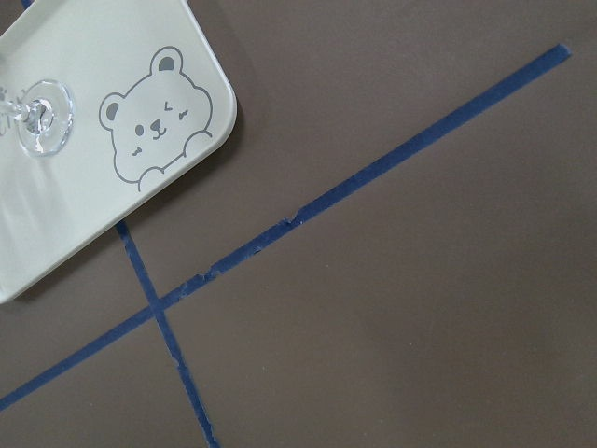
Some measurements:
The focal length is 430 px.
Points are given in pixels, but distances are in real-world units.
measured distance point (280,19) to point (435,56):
11.5 centimeters
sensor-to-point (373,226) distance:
27.9 centimeters
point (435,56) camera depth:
27.0 centimeters
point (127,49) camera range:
36.1 centimeters
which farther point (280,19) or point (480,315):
point (280,19)
